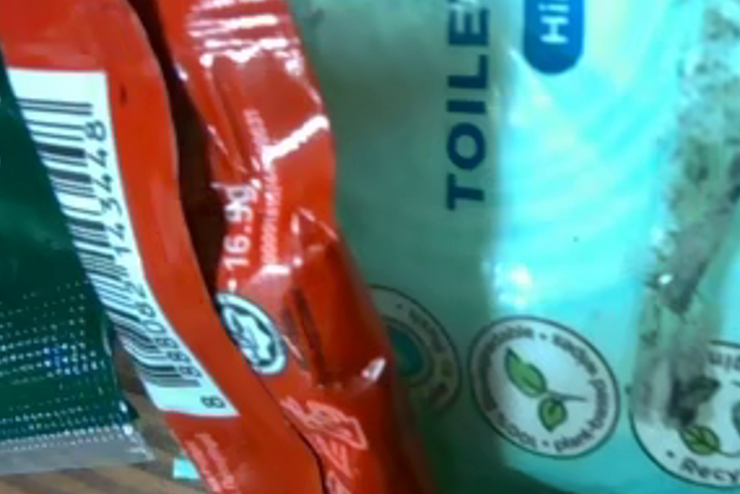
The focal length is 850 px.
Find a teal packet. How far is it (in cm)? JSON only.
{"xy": [637, 37], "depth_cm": 5.8}
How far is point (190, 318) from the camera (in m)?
0.073
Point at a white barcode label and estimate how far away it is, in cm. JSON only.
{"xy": [61, 97], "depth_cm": 6.7}
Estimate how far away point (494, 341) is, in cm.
6.9
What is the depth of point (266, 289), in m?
0.066
